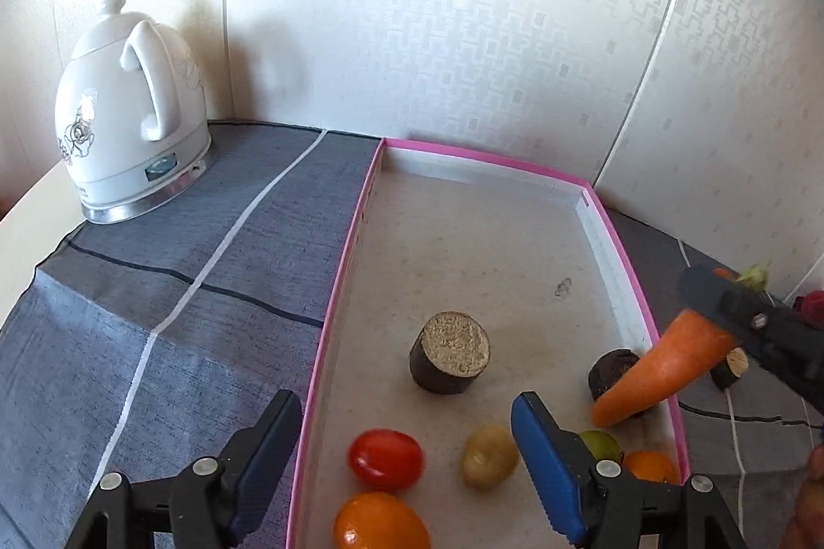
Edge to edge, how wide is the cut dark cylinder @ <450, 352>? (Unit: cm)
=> 3.3 cm, roughly.
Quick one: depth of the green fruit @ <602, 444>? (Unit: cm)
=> I'd say 13.2 cm.
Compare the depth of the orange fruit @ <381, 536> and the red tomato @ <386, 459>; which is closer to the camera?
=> The orange fruit is the nearer one.
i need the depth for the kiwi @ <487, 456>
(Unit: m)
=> About 0.133 m.
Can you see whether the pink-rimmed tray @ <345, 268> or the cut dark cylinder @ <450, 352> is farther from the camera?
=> The pink-rimmed tray is farther.
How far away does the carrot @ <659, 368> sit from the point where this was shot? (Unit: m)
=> About 0.118 m.
